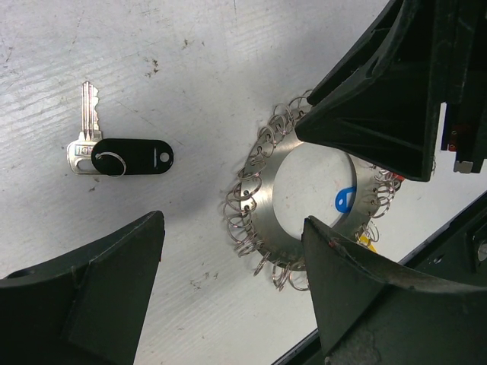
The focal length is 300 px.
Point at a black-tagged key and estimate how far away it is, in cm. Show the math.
Pixel: (116, 156)
Edges: (91, 157), (173, 157)
Apparent size = 173 - 91 = 82 px
Real size ~ 4.7 cm
Distance from the camera = focal length * real size / apparent size = 300 * 4.7 / 82 = 17.2 cm
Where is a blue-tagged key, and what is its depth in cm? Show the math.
Pixel: (344, 201)
Edges: (340, 212), (347, 188)
Apparent size = sqrt((347 - 340)**2 + (212 - 188)**2) = 25 px
Real size ~ 2.3 cm
Distance from the camera = focal length * real size / apparent size = 300 * 2.3 / 25 = 27.6 cm
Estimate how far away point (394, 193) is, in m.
0.298
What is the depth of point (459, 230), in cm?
37.2
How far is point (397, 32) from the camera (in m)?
0.104
